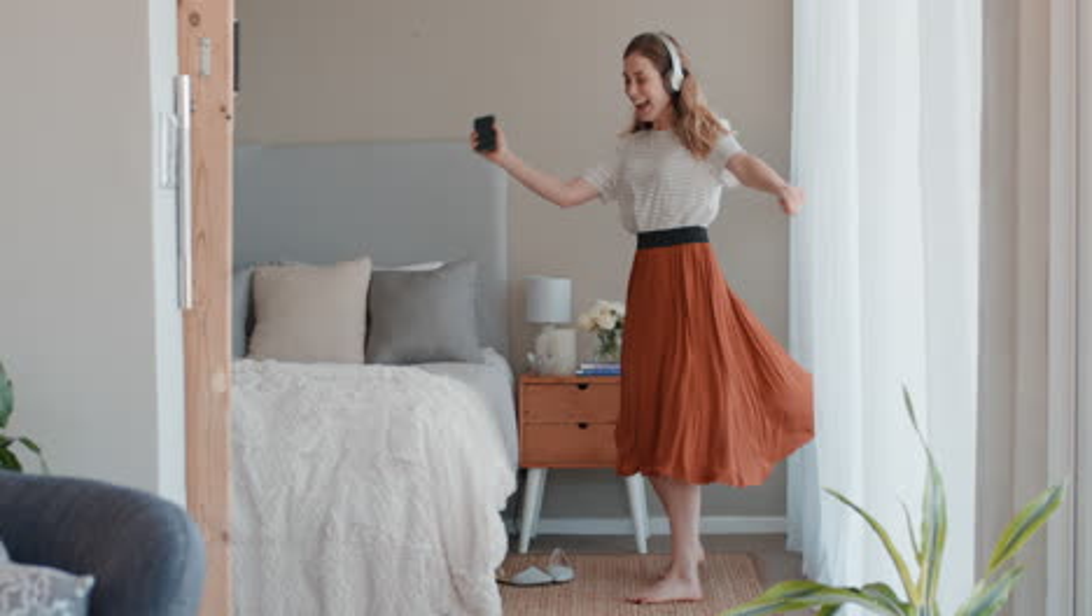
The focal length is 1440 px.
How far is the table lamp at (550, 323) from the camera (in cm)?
518.8
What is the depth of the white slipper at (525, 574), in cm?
451.0
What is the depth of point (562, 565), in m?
4.62
